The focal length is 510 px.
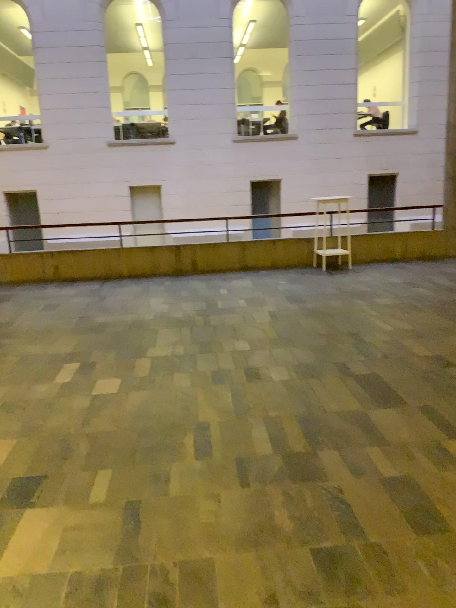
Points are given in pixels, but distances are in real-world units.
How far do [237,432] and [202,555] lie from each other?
106cm

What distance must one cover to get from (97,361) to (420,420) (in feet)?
8.82

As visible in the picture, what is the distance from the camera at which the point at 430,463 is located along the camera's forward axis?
8.75ft

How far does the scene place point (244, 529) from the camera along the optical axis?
2.22 m

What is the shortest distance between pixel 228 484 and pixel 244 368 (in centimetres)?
165

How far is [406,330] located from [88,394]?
122 inches

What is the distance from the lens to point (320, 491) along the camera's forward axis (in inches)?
96.8

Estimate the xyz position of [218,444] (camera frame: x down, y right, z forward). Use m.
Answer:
(0.86, -0.05, 2.96)

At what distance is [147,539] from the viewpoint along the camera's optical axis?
2.19 metres

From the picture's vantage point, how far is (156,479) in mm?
2633

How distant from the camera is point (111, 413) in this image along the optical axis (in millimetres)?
3428

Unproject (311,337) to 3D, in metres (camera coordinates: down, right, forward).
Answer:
(0.38, 0.81, 4.86)

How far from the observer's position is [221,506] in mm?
2395

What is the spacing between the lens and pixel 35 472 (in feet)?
8.99

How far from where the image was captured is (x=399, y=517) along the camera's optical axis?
7.38ft

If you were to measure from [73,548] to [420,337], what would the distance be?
3669mm

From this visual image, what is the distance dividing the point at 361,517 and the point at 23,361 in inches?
131

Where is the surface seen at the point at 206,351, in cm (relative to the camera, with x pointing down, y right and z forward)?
(49, -18, 459)
